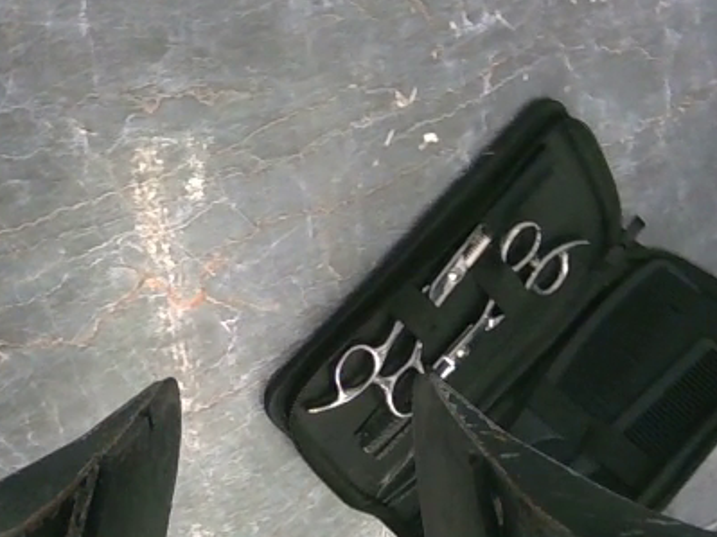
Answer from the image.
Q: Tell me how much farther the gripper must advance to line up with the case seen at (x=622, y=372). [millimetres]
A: 142 mm
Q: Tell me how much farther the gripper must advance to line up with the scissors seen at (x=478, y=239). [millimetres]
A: 166 mm
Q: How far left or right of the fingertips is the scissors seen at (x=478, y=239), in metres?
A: 0.089 m to the right
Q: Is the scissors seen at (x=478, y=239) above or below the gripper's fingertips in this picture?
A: above
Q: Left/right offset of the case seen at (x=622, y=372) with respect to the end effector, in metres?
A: 0.182 m to the right
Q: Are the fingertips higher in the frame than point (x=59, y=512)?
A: yes
